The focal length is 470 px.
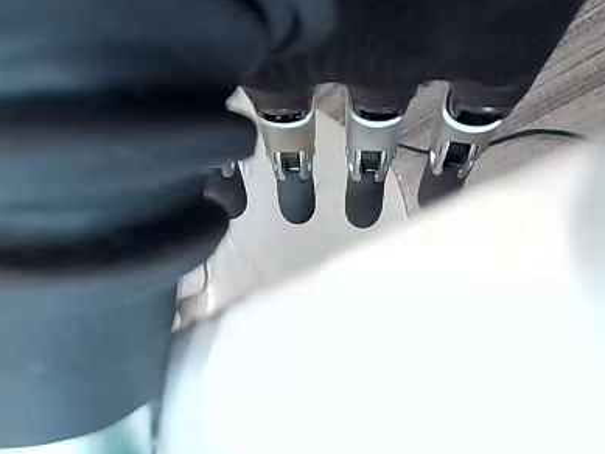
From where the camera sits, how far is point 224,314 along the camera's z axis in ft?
0.346

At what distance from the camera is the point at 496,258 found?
7.0 cm

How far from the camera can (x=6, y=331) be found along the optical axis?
75 mm

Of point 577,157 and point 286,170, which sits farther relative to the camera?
point 286,170

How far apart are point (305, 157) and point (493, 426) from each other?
0.105 meters

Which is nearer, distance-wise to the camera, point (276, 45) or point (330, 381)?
point (276, 45)

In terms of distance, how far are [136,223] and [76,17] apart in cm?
3.6

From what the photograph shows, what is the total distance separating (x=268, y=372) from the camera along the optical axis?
9.5 centimetres

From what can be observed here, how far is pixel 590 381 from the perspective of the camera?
63 mm

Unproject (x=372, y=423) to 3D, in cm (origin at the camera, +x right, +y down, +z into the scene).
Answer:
(1.3, 3.7, 8.6)

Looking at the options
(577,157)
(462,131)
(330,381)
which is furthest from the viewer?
(462,131)

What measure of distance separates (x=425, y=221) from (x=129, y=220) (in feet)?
0.159

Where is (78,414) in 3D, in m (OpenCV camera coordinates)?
(-0.041, 0.034, 0.089)

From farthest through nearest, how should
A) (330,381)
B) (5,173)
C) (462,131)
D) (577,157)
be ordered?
(462,131) → (330,381) → (577,157) → (5,173)

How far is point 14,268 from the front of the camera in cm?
6.5

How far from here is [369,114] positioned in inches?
5.68

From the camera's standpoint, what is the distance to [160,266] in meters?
0.078

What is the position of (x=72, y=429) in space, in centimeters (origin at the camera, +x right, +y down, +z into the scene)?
(-4.2, 3.8, 9.0)

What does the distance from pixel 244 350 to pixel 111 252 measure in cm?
3.9

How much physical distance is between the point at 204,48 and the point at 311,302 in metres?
0.050

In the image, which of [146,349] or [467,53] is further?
[146,349]

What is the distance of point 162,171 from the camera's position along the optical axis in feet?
0.237
